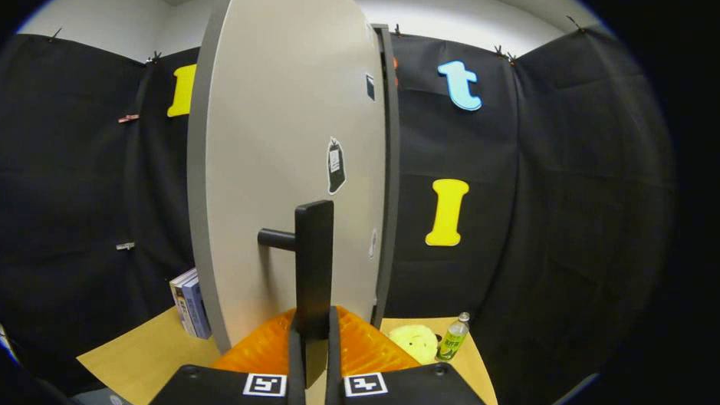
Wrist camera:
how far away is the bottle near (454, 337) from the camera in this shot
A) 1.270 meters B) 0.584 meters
B

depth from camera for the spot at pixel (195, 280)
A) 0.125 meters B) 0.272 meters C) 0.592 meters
C

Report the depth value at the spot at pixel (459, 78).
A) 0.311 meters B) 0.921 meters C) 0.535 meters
B

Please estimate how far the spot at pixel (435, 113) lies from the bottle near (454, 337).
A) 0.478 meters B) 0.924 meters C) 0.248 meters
B

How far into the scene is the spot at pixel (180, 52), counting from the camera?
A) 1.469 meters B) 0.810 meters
B

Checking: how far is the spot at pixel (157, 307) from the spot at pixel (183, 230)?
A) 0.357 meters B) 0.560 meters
B

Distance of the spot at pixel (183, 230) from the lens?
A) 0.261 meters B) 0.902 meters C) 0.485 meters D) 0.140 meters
B

